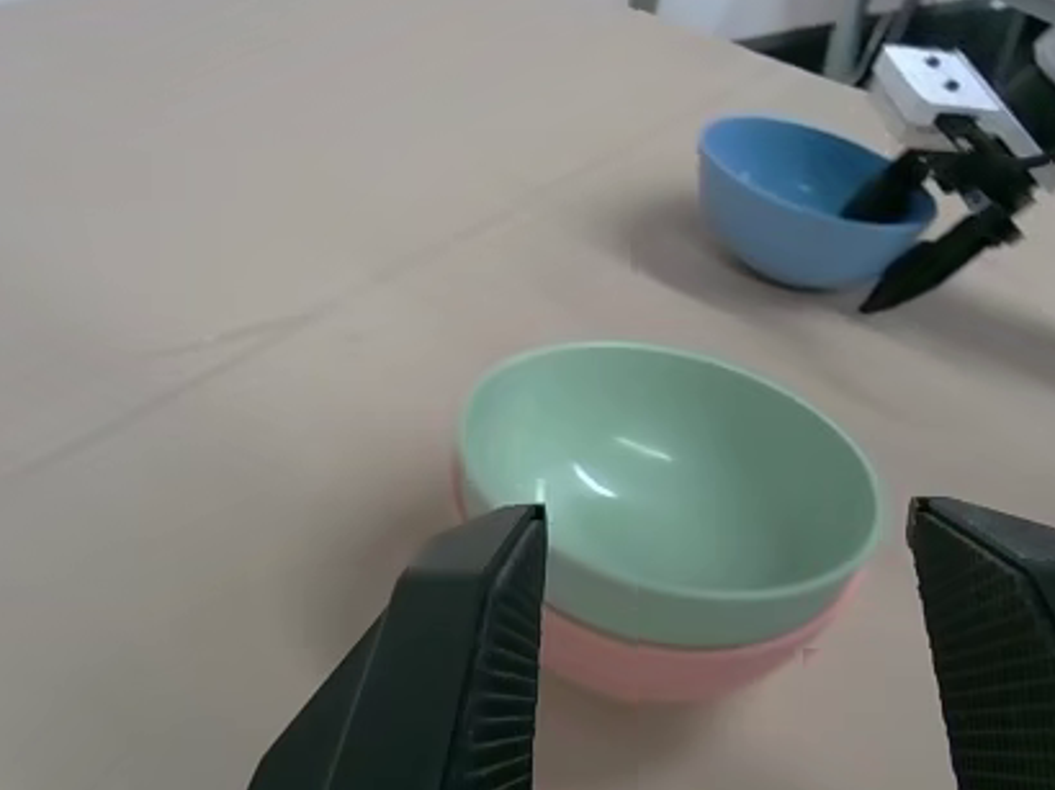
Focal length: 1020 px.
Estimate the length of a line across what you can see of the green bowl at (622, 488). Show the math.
Physical size ≈ 12.5 cm
Edge pixels: (459, 456), (876, 539)
Apparent size = sqrt((876 - 459)^2 + (539 - 456)^2) = 425 px
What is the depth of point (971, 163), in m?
0.479
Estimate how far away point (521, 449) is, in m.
0.341
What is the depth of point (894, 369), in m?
0.499
